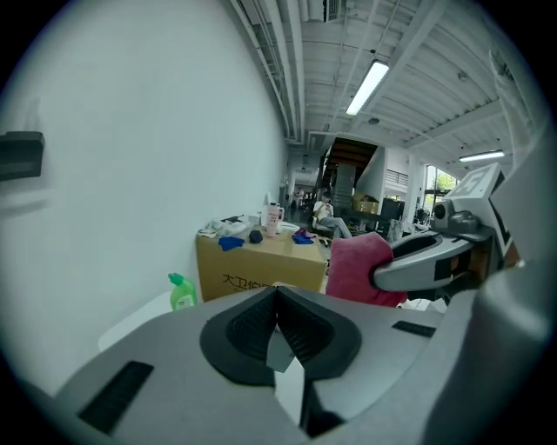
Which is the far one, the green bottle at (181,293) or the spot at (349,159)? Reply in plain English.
I'd go with the spot at (349,159).

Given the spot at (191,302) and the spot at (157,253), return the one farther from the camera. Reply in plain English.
The more distant is the spot at (157,253).

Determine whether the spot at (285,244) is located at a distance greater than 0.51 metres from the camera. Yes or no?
yes

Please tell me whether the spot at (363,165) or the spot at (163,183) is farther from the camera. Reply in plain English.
I think the spot at (363,165).

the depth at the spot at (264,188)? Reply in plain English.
About 1.976 metres from the camera.

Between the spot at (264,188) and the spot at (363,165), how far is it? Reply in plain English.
The distance is about 3.235 metres.

